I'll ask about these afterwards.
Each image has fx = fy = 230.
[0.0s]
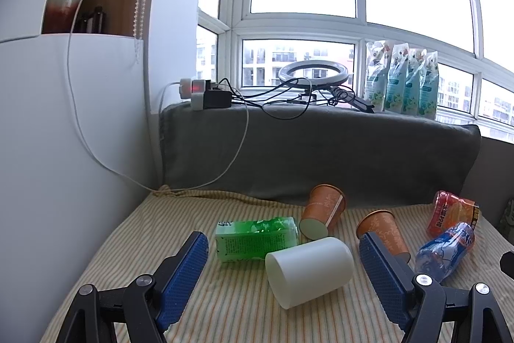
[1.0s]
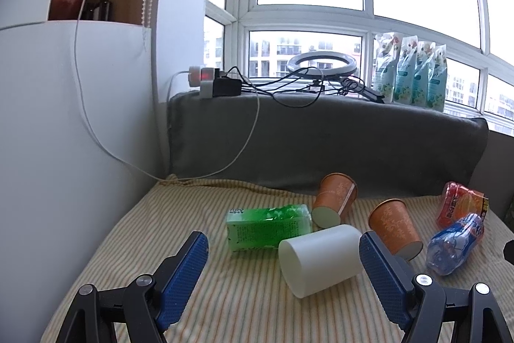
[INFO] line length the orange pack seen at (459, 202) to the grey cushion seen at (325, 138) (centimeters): 30.7
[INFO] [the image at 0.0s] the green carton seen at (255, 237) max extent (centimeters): 11.5
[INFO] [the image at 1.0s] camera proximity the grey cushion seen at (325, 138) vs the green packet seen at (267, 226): green packet
